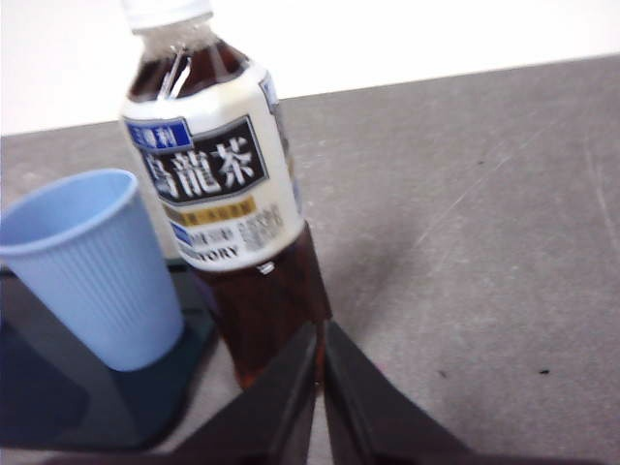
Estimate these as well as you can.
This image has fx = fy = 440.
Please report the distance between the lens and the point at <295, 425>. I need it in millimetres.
85 mm.

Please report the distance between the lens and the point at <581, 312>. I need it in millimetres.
255 mm.

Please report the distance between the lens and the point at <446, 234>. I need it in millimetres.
337 mm.

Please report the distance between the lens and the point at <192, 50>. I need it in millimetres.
161 mm.

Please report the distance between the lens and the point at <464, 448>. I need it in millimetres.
68 mm.

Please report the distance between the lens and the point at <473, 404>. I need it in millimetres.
222 mm.

